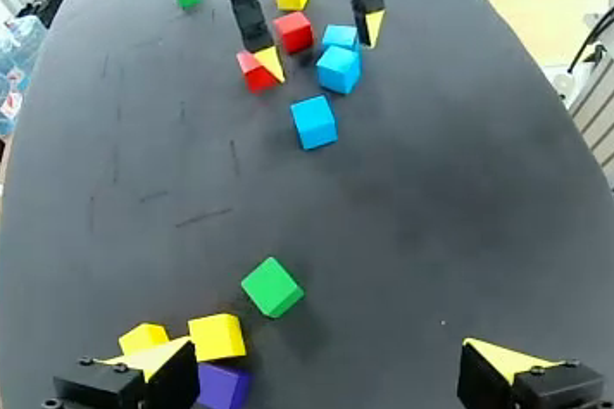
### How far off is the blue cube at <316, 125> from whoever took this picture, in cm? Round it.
29 cm.

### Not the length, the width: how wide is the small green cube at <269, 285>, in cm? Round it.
4 cm.

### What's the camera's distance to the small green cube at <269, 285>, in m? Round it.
0.25 m.

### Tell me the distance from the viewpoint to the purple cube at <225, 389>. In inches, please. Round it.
9 in.

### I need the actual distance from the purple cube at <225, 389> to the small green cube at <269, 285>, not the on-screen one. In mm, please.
81 mm.

